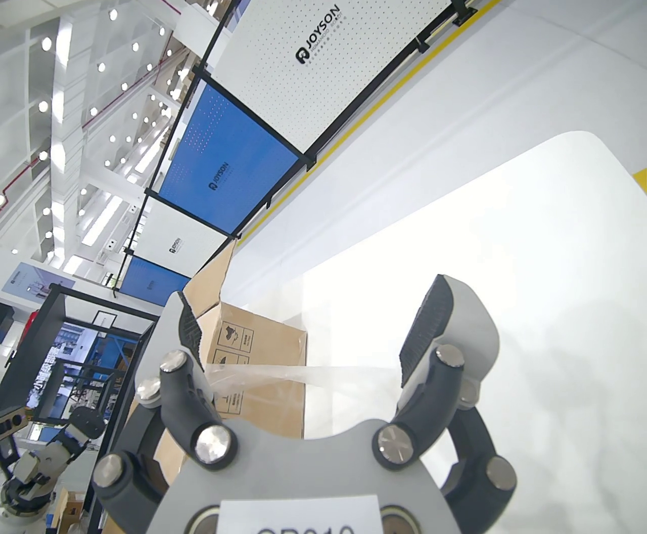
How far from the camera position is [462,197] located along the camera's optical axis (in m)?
0.295

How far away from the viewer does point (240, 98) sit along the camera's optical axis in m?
1.929

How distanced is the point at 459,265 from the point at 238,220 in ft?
9.222

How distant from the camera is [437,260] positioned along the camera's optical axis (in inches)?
11.41

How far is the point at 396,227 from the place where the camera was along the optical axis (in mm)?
363

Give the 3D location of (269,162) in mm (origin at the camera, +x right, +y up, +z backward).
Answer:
(-455, 987, -2313)

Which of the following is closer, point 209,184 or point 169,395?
point 169,395

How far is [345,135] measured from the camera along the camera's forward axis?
2031 millimetres

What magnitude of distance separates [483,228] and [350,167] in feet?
5.381

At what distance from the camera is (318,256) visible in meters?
1.603

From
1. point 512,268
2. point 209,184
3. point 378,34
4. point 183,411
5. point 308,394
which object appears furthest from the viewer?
point 209,184

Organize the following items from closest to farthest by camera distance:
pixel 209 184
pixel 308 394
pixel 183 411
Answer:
pixel 183 411 → pixel 308 394 → pixel 209 184

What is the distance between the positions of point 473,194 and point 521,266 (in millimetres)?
109

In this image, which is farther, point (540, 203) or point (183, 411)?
point (540, 203)

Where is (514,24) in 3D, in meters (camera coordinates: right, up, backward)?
(1.009, 1.239, -1.070)

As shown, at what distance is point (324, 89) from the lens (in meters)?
1.878

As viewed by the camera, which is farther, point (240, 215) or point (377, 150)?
point (240, 215)

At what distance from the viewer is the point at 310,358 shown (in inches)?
15.29

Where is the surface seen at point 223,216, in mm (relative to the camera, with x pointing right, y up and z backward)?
(-1064, 560, -2754)

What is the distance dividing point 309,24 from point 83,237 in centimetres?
561.0

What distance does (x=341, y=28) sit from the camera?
1.553 m

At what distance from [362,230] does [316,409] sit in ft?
3.738

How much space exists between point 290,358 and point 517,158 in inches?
15.24
